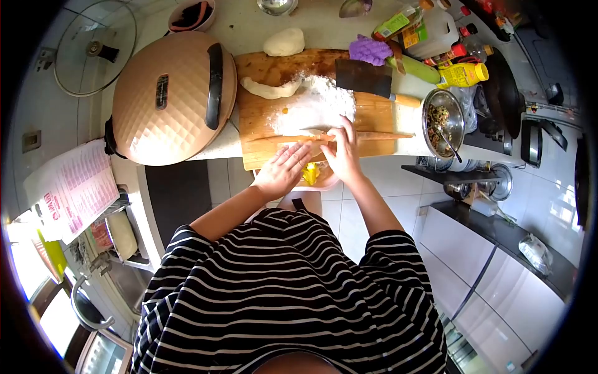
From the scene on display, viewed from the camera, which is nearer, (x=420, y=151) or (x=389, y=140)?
(x=389, y=140)

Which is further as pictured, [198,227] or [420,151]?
[420,151]

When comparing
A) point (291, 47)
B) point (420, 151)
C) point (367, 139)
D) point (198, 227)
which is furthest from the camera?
point (420, 151)

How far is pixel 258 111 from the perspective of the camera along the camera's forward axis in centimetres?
42.8

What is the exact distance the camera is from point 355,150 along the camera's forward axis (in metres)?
0.41

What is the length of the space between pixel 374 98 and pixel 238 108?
0.35 m

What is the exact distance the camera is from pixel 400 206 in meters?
1.53

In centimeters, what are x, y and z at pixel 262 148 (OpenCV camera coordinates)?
(-7.7, -8.0, 45.3)

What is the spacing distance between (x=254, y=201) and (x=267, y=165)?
0.09 metres

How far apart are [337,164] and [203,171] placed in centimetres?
100.3

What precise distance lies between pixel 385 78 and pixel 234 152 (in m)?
0.44

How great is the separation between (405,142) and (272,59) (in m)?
0.44

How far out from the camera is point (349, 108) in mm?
444

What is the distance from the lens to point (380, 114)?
0.46 metres

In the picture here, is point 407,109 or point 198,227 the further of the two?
point 407,109

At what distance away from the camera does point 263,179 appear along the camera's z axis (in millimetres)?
414

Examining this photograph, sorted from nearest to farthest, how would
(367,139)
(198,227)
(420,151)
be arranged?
(198,227)
(367,139)
(420,151)

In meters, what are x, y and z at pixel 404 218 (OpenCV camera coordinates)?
(0.995, 0.327, 1.513)

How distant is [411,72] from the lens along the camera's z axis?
41.2cm

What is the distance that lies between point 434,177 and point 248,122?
31.95 inches

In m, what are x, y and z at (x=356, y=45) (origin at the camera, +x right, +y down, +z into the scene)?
(0.158, -0.350, 0.379)

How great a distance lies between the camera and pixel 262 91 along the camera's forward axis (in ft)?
1.30

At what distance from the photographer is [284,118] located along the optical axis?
438 millimetres
